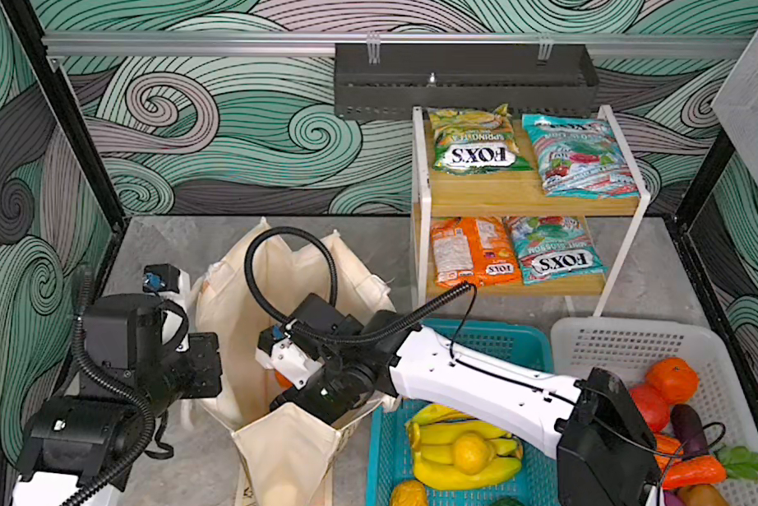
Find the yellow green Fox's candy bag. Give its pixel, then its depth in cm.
(461, 141), 81.7 cm
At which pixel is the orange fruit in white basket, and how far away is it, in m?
(672, 378), 0.929 m
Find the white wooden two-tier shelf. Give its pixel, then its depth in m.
(547, 202), 0.785 m
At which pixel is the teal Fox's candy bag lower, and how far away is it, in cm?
(547, 248), 93.0 cm
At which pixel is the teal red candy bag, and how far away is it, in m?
(582, 159), 0.790 m
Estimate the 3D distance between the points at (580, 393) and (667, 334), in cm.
50.6
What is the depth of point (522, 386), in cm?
54.4
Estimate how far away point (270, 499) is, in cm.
85.9
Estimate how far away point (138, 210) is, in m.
1.270
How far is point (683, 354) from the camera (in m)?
0.956
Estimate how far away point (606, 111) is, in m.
0.887
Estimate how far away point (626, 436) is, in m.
0.551
